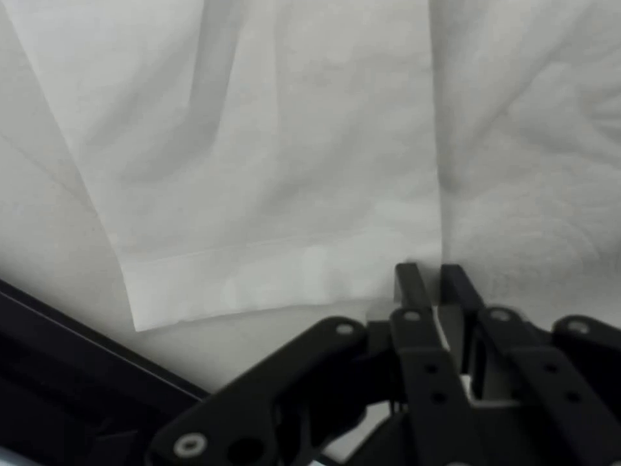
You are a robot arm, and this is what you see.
<question>Compare the depth of the surface at <560, 364> and the napkin seen at <305, 155>. Which is farther?</question>
<answer>The napkin seen at <305, 155></answer>
<question>between the surface at <400, 345> and the surface at <460, 171> which is further from camera</question>
<answer>The surface at <460, 171></answer>
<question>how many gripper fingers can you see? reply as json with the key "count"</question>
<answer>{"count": 2}</answer>
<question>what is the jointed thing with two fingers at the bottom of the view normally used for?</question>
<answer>gripping and picking things up</answer>
<question>is the camera less than 9 centimetres away from the surface at <317, 307>
Write 1 for yes and 0 for no.</question>
<answer>0</answer>
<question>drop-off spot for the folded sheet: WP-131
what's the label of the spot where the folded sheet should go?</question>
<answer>WP-131</answer>
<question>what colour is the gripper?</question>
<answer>black</answer>
